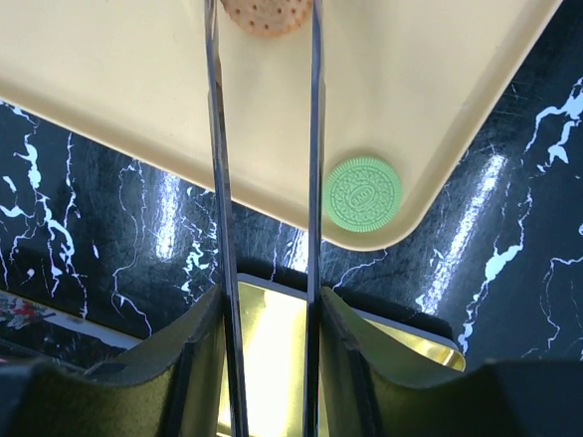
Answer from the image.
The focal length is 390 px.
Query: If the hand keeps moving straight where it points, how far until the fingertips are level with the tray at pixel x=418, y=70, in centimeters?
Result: 11.3 centimeters
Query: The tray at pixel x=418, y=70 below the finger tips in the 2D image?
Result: no
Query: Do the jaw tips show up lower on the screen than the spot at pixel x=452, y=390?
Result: no
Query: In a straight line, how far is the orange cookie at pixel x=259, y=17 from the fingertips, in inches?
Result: 5.3 inches
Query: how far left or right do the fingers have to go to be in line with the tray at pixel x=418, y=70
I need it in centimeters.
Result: 7.5 centimeters to the right
